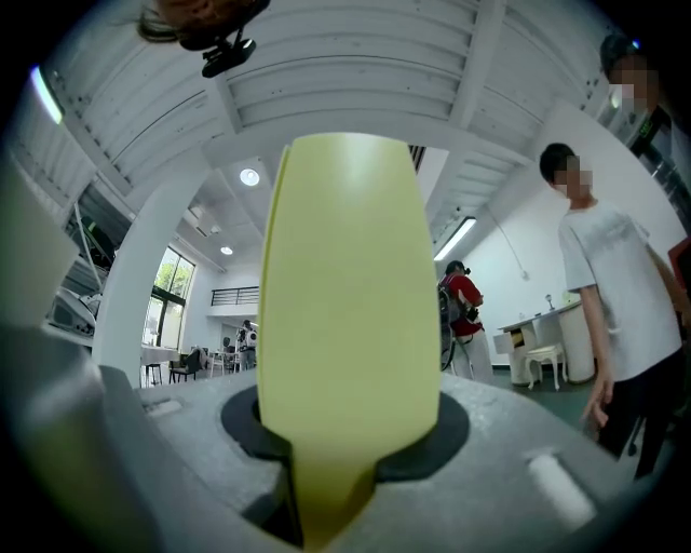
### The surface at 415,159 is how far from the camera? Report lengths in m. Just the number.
2.11

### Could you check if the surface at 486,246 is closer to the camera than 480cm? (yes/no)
yes

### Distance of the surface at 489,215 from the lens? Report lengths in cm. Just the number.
202

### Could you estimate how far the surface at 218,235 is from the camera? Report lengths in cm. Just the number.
620

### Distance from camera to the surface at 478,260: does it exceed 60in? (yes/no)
yes

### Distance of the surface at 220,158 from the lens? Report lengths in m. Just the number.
1.06

